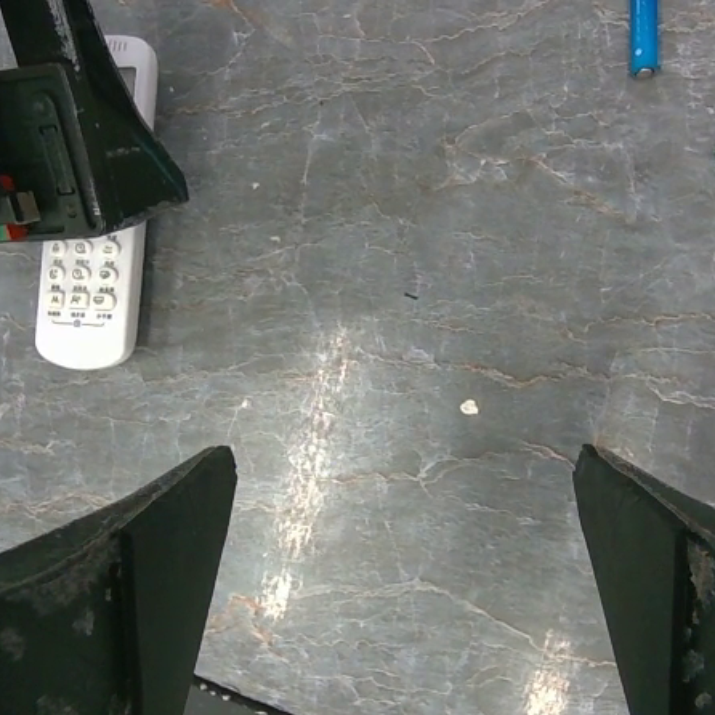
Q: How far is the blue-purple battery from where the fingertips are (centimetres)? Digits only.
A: 20.0
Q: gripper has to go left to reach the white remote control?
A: yes
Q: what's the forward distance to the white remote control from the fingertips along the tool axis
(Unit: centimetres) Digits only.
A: 12.5
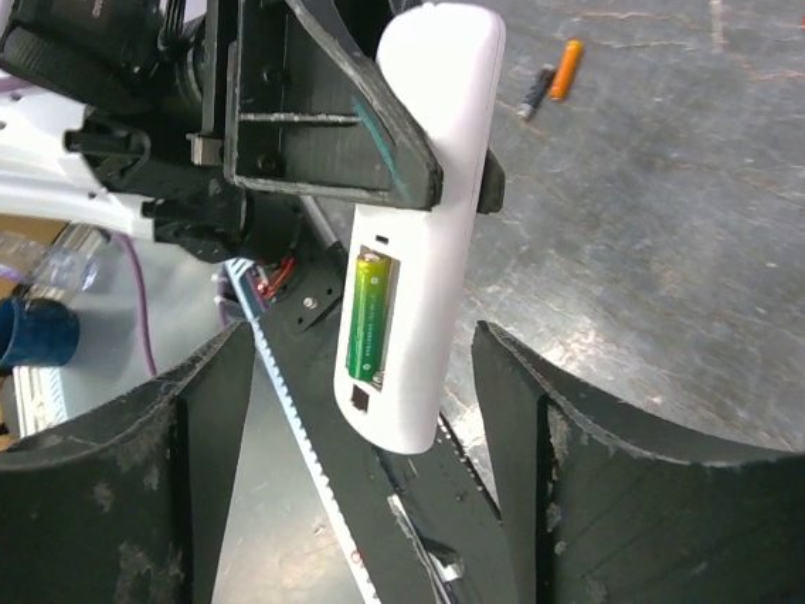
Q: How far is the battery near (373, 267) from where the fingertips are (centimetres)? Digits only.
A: 3.1
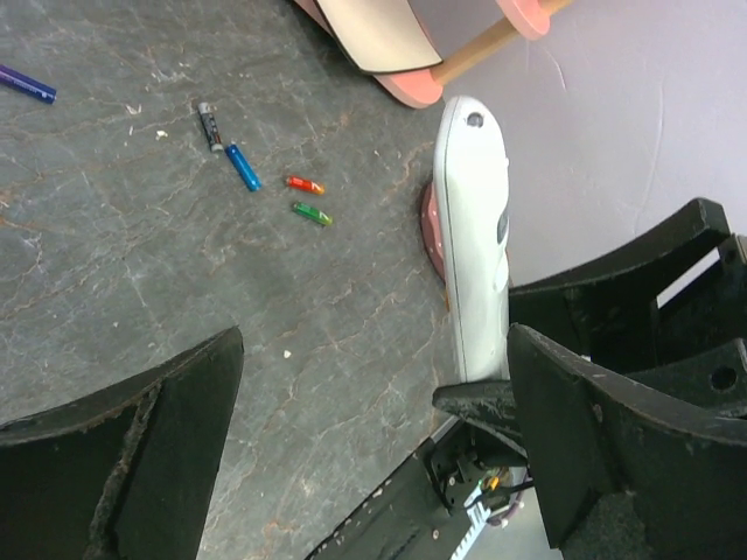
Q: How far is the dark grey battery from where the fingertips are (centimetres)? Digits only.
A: 31.3
